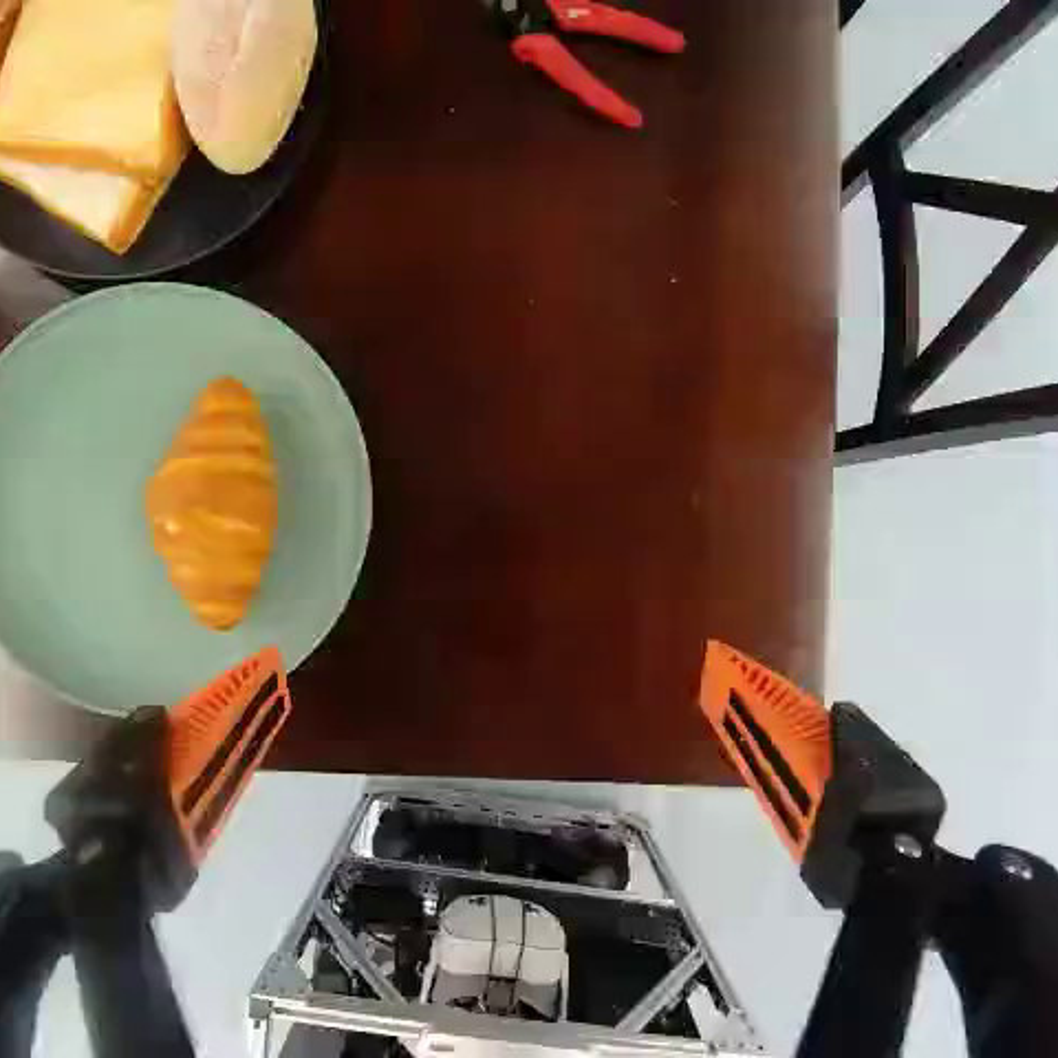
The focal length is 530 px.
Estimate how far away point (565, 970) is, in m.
0.665
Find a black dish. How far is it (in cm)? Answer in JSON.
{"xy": [223, 203], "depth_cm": 31.4}
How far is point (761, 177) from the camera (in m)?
0.315
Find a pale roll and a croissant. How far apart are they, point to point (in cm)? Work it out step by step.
Pale roll: pixel (241, 78), depth ≈ 26.7 cm
Croissant: pixel (214, 501), depth ≈ 27.8 cm
Difference across the image ≈ 22.2 cm
Depth difference = 27.8 − 26.7 = 1.1 cm
Straight-line distance = √(difference across the image² + depth difference²) = √(22.2² + 1.1²) = 22.2 cm
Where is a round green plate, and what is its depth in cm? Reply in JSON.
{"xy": [40, 497], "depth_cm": 31.1}
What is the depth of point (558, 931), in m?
0.685
